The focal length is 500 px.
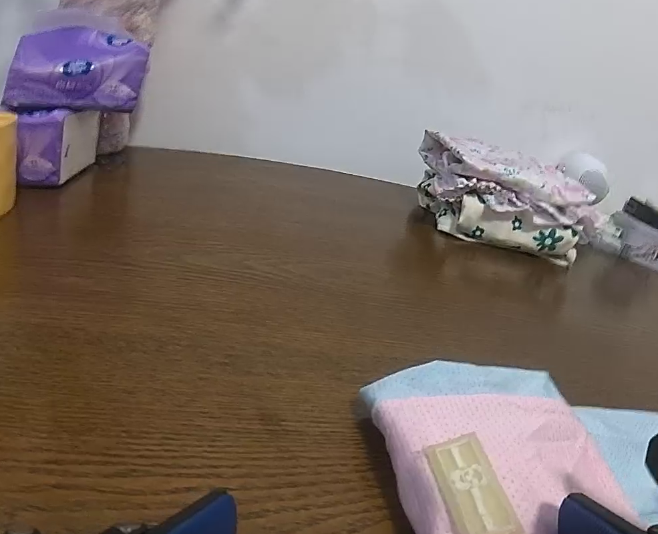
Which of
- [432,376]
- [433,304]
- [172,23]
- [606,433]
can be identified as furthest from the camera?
[172,23]

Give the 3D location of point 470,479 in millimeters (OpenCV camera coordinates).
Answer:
(45, 67, 144)

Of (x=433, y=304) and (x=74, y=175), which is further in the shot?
(x=74, y=175)

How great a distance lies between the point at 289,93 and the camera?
65.3cm

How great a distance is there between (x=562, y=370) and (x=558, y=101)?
54.5 cm

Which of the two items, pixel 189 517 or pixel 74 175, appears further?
pixel 74 175

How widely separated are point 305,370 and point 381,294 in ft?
0.384

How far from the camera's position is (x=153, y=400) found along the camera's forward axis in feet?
0.646

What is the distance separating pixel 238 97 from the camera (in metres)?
0.646

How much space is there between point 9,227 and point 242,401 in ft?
0.879

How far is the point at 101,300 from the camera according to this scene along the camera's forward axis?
26.2cm

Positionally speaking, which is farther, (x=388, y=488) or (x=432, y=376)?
(x=432, y=376)

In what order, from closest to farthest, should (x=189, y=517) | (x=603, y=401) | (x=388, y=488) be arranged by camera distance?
(x=189, y=517)
(x=388, y=488)
(x=603, y=401)

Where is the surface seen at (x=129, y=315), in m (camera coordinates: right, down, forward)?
(-0.108, 0.022, 0.254)

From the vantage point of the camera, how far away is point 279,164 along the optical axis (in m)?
0.647

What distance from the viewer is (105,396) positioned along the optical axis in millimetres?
193

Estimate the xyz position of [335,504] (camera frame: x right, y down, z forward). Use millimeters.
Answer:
(1, 85, 165)

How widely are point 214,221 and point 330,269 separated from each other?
0.113m

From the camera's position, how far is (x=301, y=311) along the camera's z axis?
294 millimetres

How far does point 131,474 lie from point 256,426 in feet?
0.187

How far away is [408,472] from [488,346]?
6.52 inches

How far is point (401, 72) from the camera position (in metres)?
0.655

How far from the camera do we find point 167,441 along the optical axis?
0.581 ft
